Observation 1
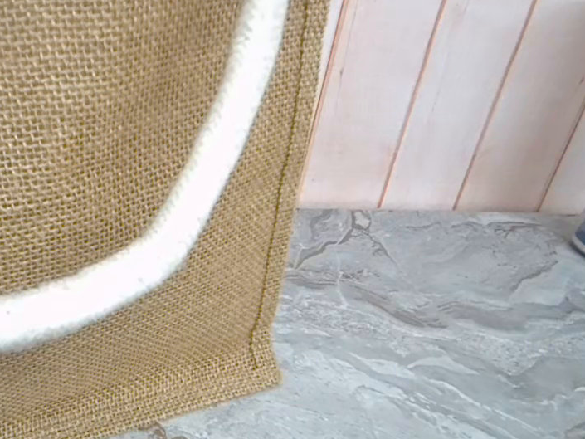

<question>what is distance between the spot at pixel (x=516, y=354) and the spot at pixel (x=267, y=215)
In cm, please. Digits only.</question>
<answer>19.2</answer>
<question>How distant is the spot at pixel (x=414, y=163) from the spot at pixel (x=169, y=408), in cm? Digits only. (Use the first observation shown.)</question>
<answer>35.2</answer>
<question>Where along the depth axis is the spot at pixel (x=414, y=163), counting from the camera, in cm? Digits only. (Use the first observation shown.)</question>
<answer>54.9</answer>
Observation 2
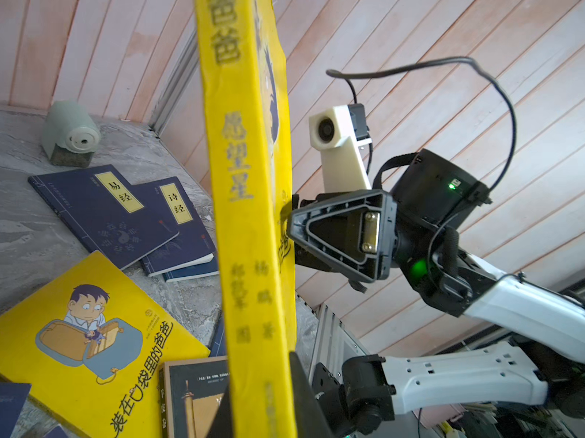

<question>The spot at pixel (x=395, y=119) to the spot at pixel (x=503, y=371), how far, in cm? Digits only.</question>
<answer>48.4</answer>
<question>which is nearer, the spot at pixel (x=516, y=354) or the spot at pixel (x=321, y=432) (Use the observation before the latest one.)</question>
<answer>spot at pixel (x=321, y=432)</answer>
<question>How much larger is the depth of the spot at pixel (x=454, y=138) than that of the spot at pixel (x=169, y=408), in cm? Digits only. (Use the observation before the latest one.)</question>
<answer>29.5</answer>
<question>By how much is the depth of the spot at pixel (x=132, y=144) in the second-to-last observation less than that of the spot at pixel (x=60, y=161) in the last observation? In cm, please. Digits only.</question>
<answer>17.6</answer>
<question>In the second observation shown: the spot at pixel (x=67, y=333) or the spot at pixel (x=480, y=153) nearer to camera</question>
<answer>spot at pixel (x=67, y=333)</answer>
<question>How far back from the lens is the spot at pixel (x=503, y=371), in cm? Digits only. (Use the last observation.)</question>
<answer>38.2</answer>
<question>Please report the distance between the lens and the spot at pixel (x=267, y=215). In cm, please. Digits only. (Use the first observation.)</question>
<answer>25.4</answer>
